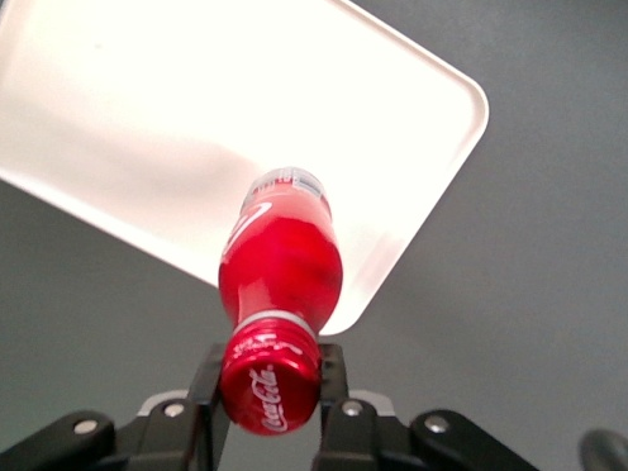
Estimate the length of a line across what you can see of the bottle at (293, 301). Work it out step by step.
Real size ≈ 4.1 cm
Endpoints: (223, 301), (336, 301)
Size in the image = 336 - 223 = 113 px
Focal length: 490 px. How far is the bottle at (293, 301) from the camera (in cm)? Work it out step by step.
Depth = focal length · real size / size in the image = 490 · 4.1 / 113 = 17.8 cm
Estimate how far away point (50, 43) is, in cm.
38.4
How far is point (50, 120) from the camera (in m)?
0.40
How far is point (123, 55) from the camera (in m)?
0.39
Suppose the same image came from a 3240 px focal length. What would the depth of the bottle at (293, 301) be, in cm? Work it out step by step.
Depth = focal length · real size / size in the image = 3240 · 4.1 / 113 = 117.6 cm
